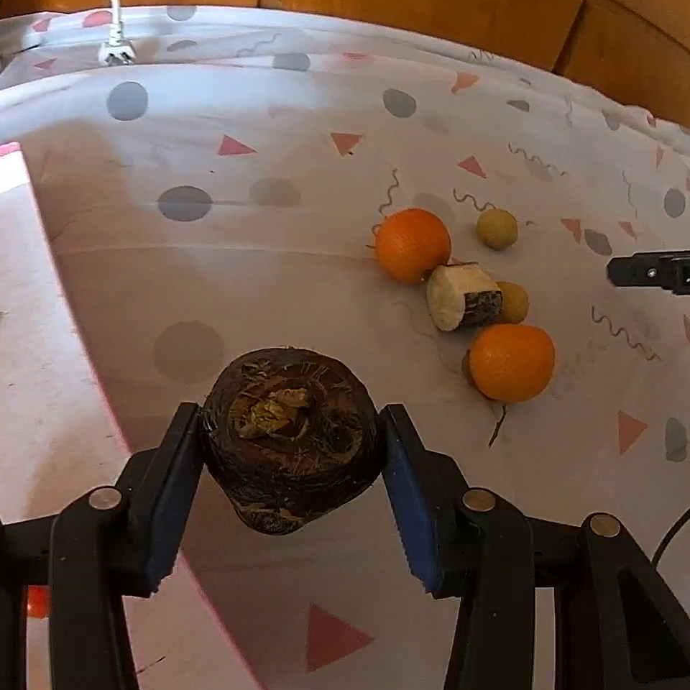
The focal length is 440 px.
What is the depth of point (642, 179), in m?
0.321
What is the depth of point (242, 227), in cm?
23.2
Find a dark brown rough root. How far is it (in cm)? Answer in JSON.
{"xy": [292, 437], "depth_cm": 9.8}
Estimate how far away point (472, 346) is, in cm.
18.8
